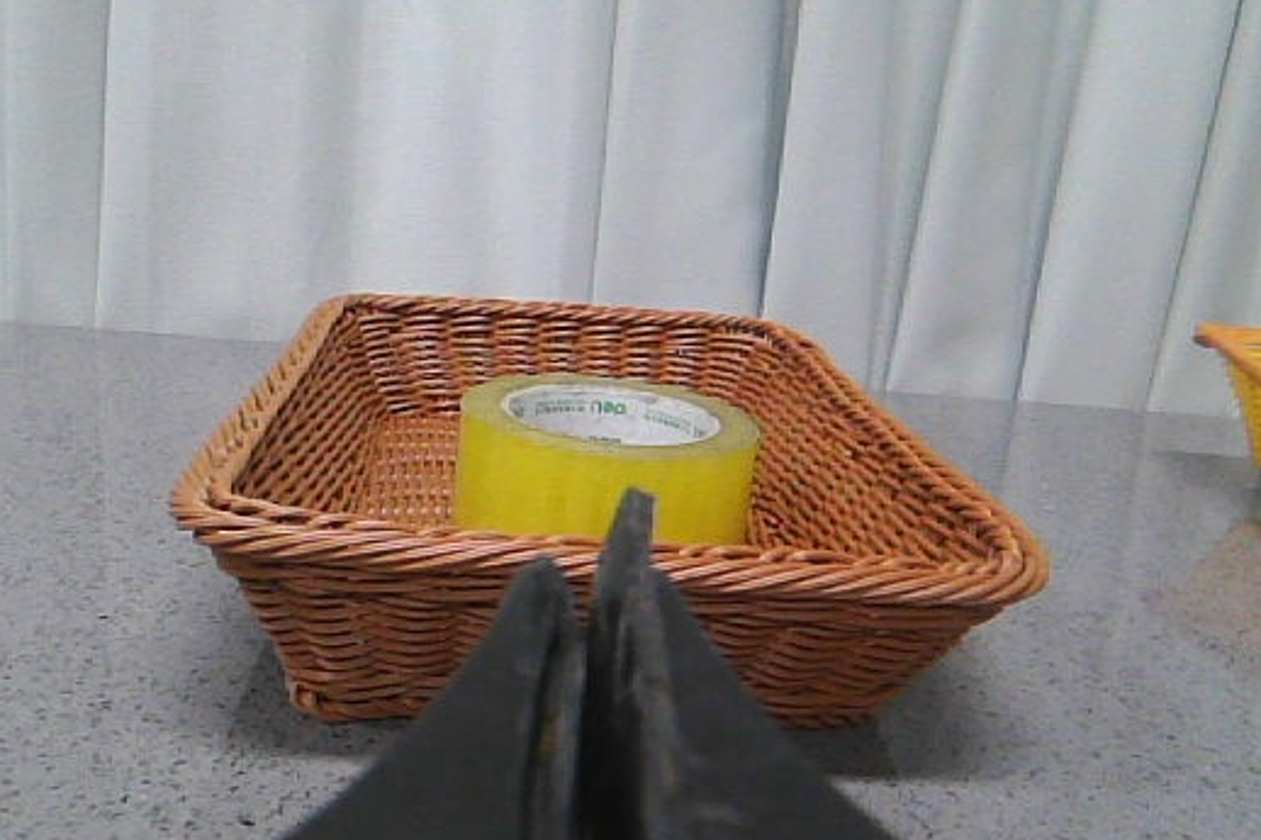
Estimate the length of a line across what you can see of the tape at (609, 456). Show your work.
True size ≈ 10.5 cm
Edges: (459, 449), (755, 467)
Size in pixels = √((755 - 459)² + (467 - 449)²) = 297 px
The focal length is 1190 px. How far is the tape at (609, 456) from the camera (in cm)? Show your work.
Distance = focal length × true size / size in pixels = 1190 × 10.5 / 297 = 42.1 cm
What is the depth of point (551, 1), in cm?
73.9
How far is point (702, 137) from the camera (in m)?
0.769
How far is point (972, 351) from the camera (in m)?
0.832
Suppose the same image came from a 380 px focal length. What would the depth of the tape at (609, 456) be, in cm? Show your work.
Distance = focal length × true size / size in pixels = 380 × 10.5 / 297 = 13.4 cm
